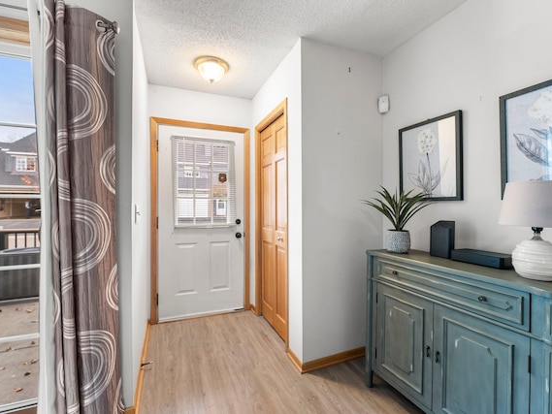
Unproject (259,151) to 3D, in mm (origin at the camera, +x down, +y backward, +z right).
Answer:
(-618, -2964, -185)

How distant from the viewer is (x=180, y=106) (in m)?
2.85

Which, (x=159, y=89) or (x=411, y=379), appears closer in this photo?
(x=411, y=379)

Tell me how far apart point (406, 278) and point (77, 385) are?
1.79m

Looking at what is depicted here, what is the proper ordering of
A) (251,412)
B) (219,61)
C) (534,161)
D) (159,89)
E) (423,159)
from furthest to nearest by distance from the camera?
(159,89), (219,61), (423,159), (251,412), (534,161)

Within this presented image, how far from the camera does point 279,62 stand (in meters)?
2.38

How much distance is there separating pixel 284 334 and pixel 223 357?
54 centimetres

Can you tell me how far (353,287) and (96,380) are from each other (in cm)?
176

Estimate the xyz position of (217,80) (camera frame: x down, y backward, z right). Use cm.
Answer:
(-125, -263, -58)

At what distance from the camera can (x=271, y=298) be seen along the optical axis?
2709 mm

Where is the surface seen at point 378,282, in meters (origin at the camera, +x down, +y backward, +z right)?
(0.51, -1.80, 0.70)

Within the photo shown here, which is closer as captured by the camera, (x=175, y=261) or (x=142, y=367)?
(x=142, y=367)

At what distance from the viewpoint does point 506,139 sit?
57.8 inches

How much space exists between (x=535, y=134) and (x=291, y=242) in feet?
5.26

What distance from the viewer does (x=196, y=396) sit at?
5.73ft

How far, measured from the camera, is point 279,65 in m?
2.40

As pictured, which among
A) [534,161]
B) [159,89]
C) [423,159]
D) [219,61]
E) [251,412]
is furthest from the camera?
[159,89]

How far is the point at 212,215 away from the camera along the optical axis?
2.99 metres

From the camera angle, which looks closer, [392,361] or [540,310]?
[540,310]

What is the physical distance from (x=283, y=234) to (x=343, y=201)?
61 cm

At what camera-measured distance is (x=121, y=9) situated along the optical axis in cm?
147

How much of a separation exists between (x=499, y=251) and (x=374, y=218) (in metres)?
0.88

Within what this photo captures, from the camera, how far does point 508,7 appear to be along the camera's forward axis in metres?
1.47
